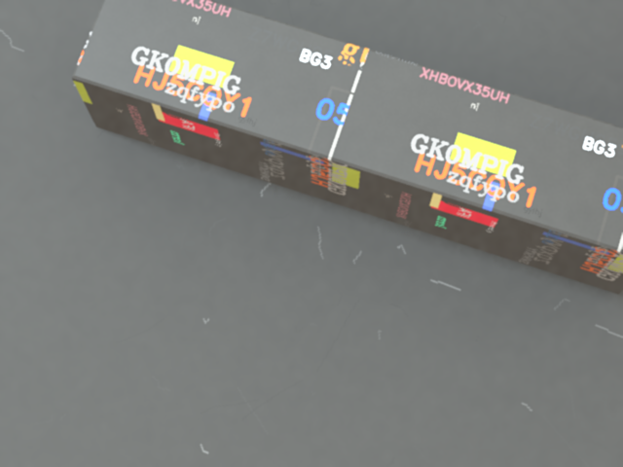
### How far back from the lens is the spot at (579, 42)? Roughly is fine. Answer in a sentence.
It's 449 mm away.

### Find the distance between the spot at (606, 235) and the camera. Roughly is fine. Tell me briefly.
Close to 383 mm.

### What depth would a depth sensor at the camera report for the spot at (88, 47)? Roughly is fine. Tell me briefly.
About 399 mm.

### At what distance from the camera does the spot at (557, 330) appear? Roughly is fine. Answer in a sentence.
The depth is 424 mm.

